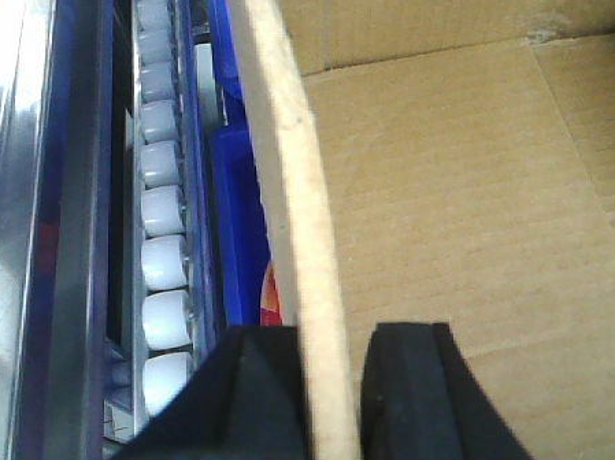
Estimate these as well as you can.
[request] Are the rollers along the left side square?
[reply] No, they are rounded.
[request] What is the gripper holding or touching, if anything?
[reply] The edge of a cardboard box.
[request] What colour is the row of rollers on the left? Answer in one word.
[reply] White
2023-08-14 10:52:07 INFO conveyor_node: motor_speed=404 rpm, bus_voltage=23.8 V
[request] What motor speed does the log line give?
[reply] The log line gives a motor speed of 404 rpm.
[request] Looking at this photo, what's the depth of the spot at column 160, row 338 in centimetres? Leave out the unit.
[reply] 40.2
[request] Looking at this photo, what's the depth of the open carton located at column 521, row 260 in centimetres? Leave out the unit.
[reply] 29.7
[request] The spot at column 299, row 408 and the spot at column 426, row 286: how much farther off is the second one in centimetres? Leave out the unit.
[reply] 20.7
